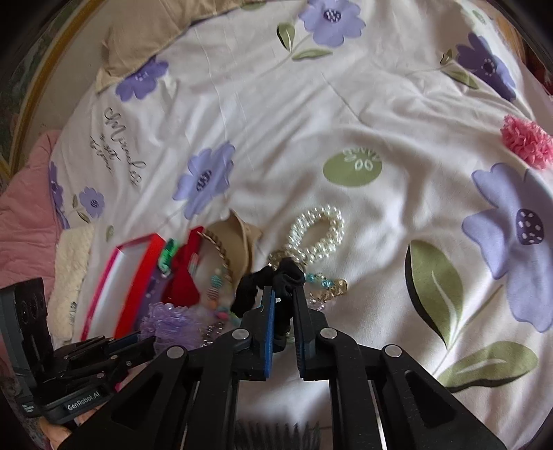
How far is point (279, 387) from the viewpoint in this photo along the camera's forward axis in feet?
0.396

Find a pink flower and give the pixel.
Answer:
[525,142]

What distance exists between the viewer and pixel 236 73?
370 millimetres

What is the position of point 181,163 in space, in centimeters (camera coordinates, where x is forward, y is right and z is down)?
(42.9, -22.7, -16.9)

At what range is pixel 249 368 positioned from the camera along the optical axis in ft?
0.218

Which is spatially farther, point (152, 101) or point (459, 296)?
point (152, 101)

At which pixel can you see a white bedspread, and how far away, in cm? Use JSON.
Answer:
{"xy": [311, 104], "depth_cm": 33.2}

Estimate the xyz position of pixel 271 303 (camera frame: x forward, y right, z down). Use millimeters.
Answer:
(104, -5, 33)

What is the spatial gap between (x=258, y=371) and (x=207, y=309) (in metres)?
0.165

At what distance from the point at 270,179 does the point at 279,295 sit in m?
0.193

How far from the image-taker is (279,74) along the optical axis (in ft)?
1.218

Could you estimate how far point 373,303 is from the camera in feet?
0.443

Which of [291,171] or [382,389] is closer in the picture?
[382,389]

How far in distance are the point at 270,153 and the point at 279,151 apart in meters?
0.019

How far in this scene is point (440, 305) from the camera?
0.106 m

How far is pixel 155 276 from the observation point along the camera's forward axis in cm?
30.5

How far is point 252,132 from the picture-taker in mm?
365

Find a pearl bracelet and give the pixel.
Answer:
(318,228)

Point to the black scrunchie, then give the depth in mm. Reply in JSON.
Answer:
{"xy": [249, 291], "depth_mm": 150}

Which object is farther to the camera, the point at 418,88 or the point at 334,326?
the point at 418,88

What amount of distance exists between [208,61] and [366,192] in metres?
0.473
